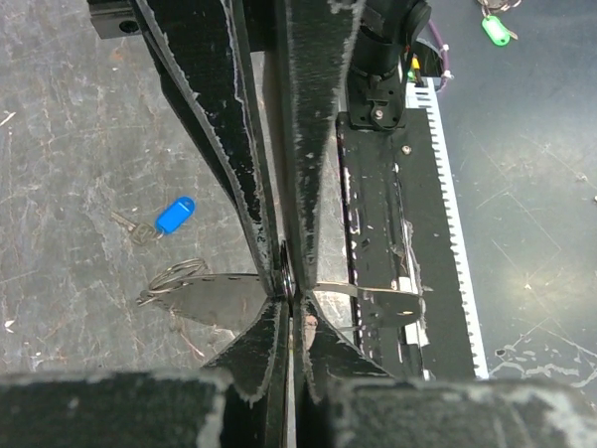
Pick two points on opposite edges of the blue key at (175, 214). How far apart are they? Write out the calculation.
Real size ≈ 4.8 cm
Edge pixels: (159, 231), (191, 198)
Apparent size = √((191 − 159)² + (231 − 198)²) = 46 px
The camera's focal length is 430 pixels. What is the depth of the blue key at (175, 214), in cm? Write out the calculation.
Distance = focal length × real size / apparent size = 430 × 4.8 / 46 = 44.9 cm
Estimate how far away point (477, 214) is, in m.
0.489
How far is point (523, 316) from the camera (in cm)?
45.1
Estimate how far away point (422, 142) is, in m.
0.517
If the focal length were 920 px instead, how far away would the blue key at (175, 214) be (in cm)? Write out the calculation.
Distance = focal length × real size / apparent size = 920 × 4.8 / 46 = 96.0 cm
